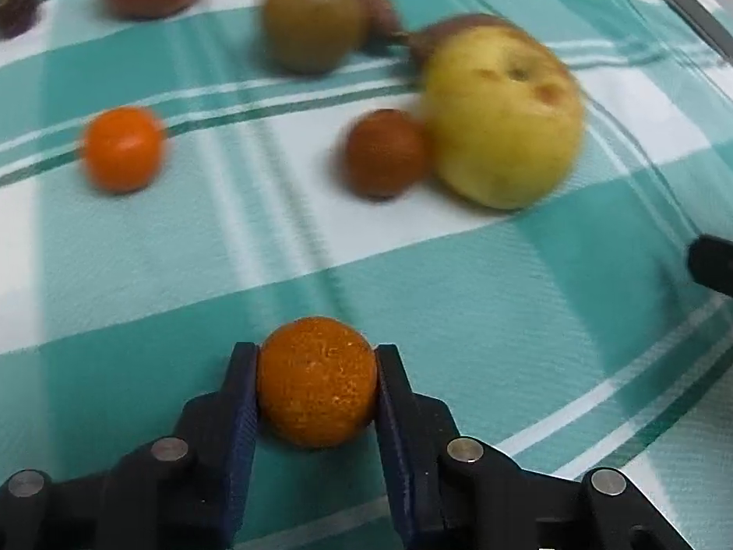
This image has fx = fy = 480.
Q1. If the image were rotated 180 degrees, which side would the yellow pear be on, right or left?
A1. left

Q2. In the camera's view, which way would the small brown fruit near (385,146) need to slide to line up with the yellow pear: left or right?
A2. right

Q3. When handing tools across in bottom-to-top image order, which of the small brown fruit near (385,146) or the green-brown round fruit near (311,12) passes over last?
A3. the green-brown round fruit

